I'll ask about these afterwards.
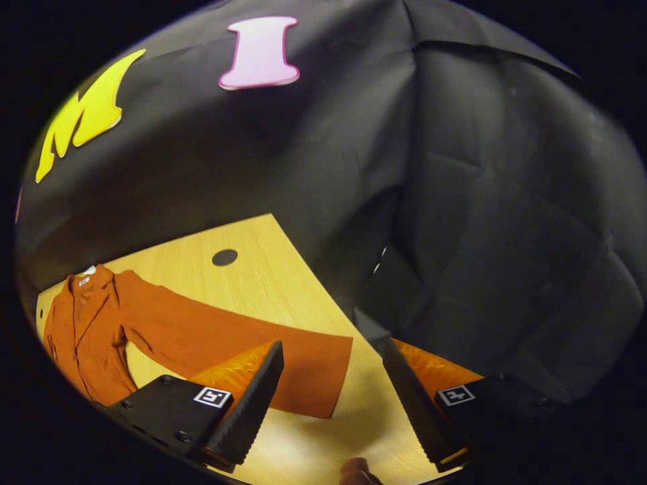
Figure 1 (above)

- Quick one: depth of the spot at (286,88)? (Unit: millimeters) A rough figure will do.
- About 340 mm
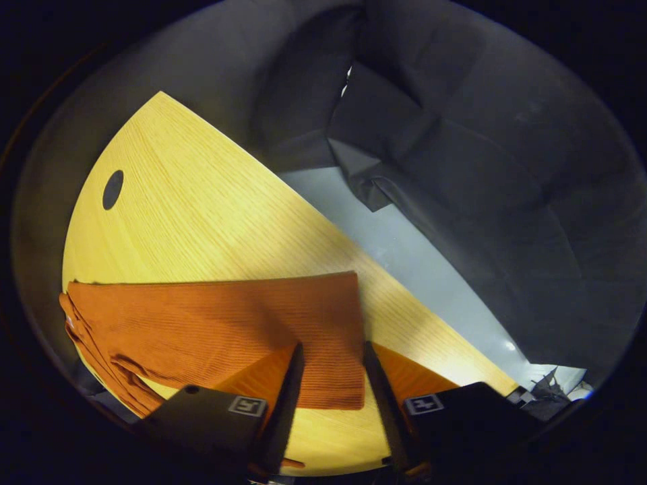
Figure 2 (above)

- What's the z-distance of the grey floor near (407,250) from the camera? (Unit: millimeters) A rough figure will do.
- About 821 mm
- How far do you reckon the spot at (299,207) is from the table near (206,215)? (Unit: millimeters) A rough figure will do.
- About 72 mm
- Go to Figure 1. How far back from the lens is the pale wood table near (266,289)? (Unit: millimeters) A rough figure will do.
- About 312 mm
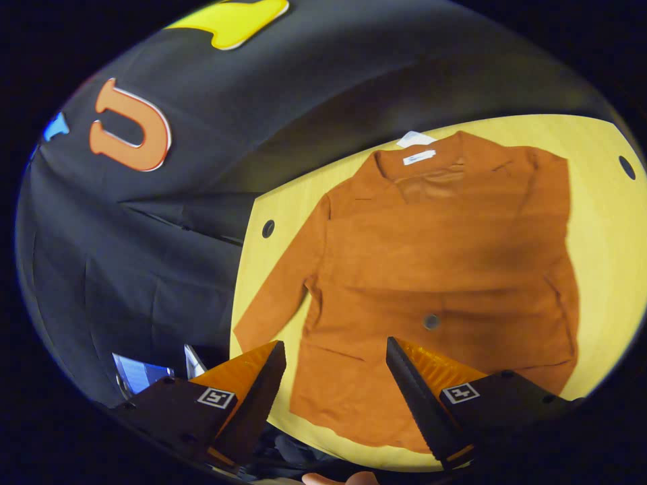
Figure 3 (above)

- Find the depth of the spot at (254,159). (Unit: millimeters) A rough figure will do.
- About 410 mm
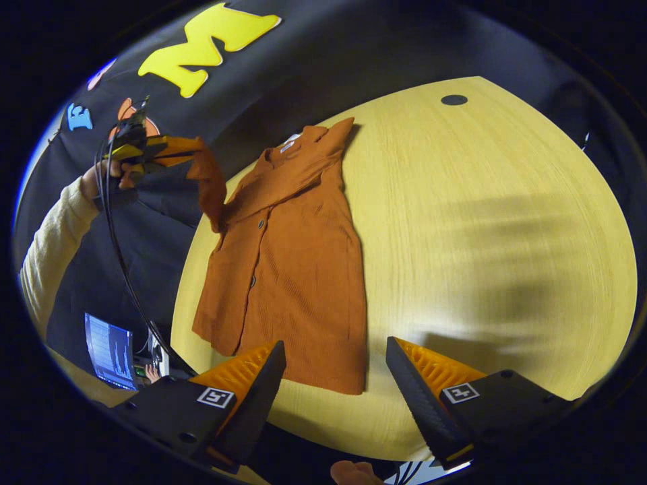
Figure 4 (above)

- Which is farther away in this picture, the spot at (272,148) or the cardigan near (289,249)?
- The spot at (272,148)
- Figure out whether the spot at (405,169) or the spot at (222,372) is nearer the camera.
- The spot at (222,372)
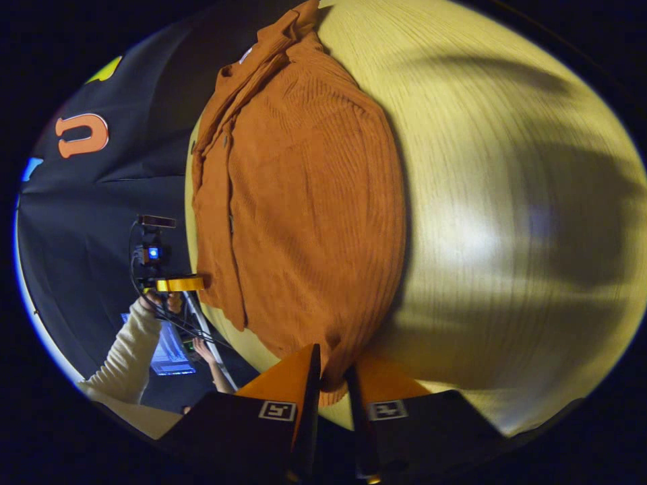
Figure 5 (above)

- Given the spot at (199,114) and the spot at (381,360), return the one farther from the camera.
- The spot at (199,114)
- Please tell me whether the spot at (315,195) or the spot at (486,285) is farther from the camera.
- The spot at (315,195)
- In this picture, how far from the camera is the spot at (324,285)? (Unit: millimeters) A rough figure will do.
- About 134 mm
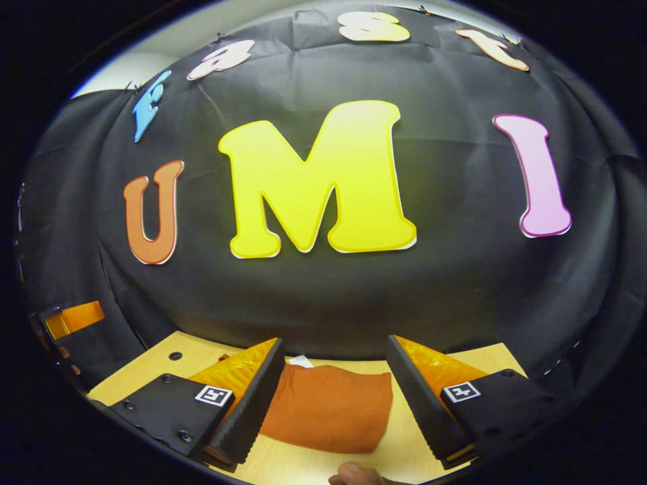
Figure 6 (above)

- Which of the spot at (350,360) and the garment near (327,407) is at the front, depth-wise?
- The garment near (327,407)
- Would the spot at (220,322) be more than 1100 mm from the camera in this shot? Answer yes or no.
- No
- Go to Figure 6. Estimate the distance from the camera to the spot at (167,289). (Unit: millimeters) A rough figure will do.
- About 478 mm
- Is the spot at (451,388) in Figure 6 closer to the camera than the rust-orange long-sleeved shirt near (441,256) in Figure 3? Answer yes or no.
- Yes
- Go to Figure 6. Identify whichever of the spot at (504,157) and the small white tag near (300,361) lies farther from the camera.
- The small white tag near (300,361)
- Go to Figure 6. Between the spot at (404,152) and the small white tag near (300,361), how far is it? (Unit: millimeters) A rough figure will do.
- About 592 mm
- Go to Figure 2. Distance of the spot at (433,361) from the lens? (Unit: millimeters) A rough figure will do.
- About 129 mm
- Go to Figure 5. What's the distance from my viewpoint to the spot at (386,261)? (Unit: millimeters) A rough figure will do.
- About 99 mm
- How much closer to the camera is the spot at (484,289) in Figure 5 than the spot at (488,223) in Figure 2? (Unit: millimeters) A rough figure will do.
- 385 mm
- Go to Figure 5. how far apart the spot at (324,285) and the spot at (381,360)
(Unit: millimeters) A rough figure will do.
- About 63 mm
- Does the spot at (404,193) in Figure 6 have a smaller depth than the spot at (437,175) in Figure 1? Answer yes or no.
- Yes
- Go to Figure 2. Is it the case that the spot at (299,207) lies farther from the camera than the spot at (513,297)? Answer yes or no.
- No
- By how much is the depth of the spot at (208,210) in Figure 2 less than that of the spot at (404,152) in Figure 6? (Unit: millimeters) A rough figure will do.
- 159 mm
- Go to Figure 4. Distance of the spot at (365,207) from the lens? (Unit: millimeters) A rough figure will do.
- About 288 mm
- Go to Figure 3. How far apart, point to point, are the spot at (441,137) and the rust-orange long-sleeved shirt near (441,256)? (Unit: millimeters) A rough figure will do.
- About 253 mm
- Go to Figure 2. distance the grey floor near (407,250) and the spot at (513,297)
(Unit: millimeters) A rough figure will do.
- About 481 mm
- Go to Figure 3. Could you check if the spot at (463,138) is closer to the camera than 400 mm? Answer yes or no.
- Yes
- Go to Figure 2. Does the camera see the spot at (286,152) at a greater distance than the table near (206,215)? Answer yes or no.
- Yes
